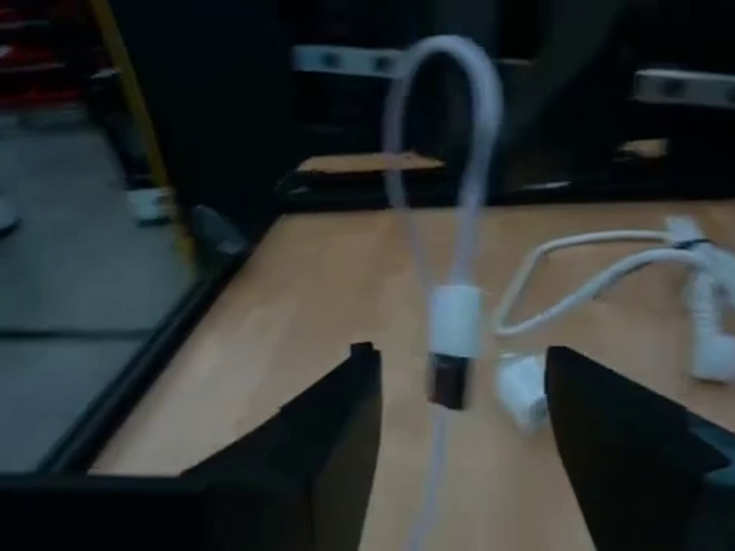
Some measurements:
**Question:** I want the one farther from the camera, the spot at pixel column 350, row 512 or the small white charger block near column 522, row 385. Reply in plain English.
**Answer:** Given the spot at pixel column 350, row 512 and the small white charger block near column 522, row 385, the farther one from the lens is the small white charger block near column 522, row 385.

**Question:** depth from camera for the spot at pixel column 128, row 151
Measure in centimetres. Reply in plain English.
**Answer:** Relative to the camera, the spot at pixel column 128, row 151 sits at a depth of 276 centimetres.

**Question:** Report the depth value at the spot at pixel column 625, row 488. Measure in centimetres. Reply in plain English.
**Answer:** Relative to the camera, the spot at pixel column 625, row 488 sits at a depth of 7 centimetres.

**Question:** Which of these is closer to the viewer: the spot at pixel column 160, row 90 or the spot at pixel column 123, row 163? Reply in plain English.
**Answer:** Of the spot at pixel column 160, row 90 and the spot at pixel column 123, row 163, the shallower in depth is the spot at pixel column 160, row 90.

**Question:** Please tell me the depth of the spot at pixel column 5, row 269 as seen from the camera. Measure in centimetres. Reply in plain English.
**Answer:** The z-distance from the camera to the spot at pixel column 5, row 269 is 266 centimetres.

